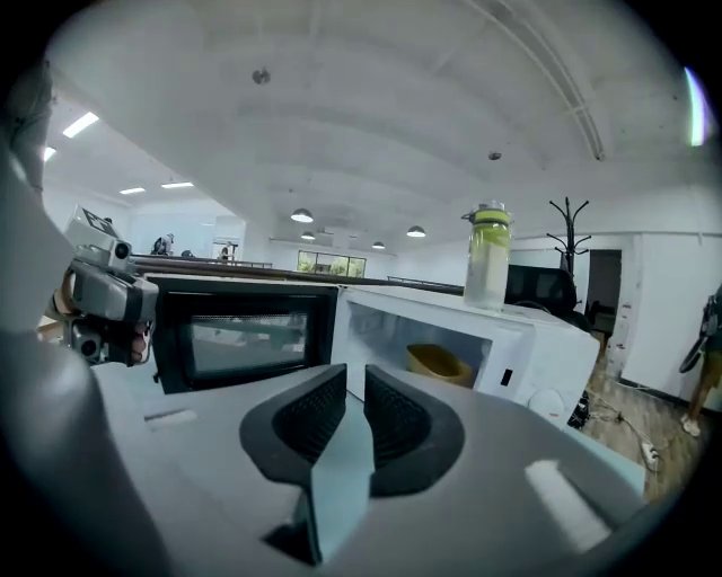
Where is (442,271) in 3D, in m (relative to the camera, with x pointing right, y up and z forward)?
(2.865, 0.353, 5.262)

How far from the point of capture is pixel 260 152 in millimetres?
3148

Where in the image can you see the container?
[438, 363]

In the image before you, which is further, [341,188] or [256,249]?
[256,249]

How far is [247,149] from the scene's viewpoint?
2.933m

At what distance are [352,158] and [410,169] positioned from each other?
1422 mm

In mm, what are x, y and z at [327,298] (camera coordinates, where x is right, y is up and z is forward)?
(-61, -36, 371)

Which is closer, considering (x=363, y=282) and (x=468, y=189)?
(x=363, y=282)

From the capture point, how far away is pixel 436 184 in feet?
13.224

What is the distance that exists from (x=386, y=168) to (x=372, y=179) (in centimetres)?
57.8

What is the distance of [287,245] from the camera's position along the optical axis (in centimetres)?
720.7

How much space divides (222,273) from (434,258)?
19.966 feet

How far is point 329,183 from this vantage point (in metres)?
4.484

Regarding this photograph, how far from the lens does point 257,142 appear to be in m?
2.832

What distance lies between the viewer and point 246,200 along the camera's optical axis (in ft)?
12.610

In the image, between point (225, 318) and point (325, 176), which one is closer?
point (225, 318)

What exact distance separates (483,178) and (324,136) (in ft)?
12.765

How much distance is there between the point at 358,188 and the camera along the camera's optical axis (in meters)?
4.700
